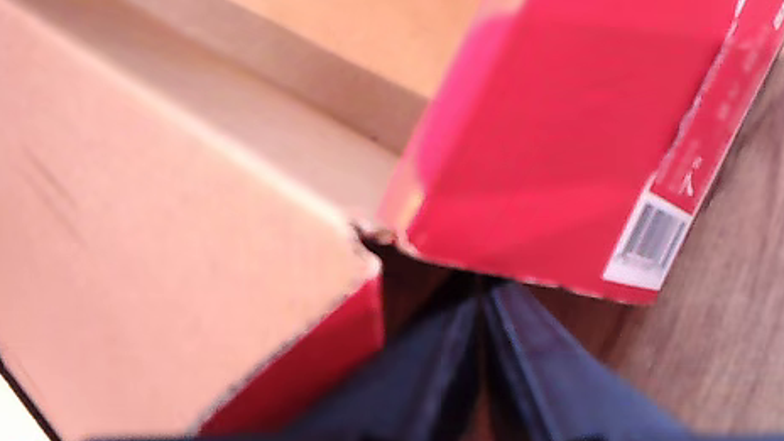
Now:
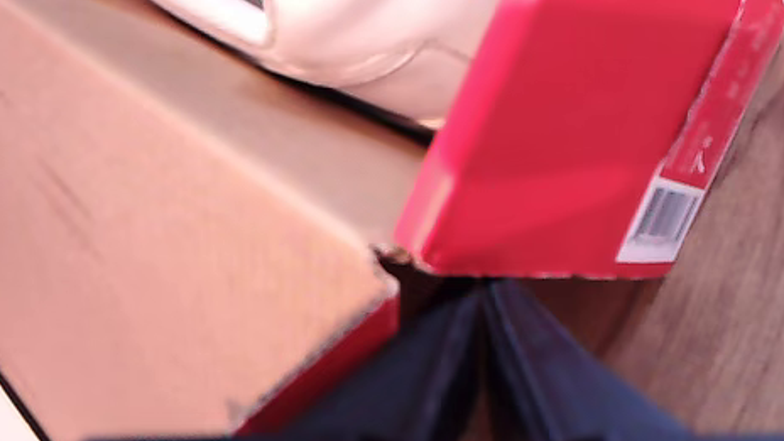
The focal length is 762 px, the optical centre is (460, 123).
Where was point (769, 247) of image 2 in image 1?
[755, 269]
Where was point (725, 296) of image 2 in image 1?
[713, 317]
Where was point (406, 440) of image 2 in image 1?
on the gripper
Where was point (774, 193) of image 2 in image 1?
[760, 215]
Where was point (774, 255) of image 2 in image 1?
[760, 277]
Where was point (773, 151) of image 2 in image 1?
[757, 173]
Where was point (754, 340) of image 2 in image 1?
[741, 361]
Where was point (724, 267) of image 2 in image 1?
[711, 289]
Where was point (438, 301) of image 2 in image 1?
on the gripper
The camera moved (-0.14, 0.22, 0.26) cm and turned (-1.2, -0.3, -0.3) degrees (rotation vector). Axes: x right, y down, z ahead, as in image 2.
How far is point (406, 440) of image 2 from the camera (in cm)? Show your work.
In image 1: it moves with the camera, so can't triangulate
Depth ≈ 7.7 cm
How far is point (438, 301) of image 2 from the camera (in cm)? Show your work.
In image 1: it moves with the camera, so can't triangulate
Depth ≈ 11.3 cm
